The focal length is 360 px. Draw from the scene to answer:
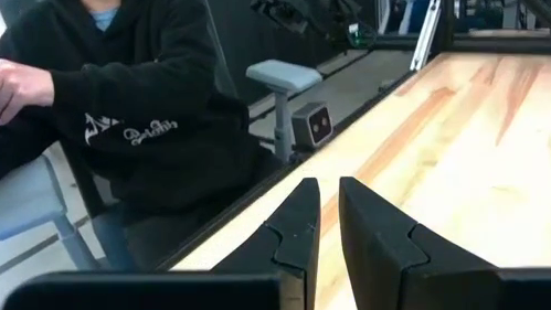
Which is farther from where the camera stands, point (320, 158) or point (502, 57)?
point (502, 57)

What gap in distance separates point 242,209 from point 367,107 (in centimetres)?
27.2

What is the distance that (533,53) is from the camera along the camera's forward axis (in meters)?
0.61

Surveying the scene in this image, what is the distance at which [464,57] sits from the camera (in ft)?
2.17

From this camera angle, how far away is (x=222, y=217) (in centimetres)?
38.7

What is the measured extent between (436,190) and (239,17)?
92.31 inches

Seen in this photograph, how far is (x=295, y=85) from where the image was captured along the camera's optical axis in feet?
2.74

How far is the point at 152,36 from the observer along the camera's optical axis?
2.141ft

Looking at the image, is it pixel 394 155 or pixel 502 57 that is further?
pixel 502 57

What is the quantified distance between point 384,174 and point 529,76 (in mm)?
347

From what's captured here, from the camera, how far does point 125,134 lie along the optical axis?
2.098 feet

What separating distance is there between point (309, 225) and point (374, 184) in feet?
1.06

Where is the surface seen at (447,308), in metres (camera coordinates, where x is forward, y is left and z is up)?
(0.046, -0.023, -0.020)

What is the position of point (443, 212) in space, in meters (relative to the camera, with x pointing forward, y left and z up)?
(0.324, -0.156, -0.053)

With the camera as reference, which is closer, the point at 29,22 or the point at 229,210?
the point at 229,210

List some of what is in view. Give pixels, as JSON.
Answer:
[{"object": "black hoodie", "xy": [115, 106]}]

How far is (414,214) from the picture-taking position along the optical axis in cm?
33.0

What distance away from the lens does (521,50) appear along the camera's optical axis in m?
0.62
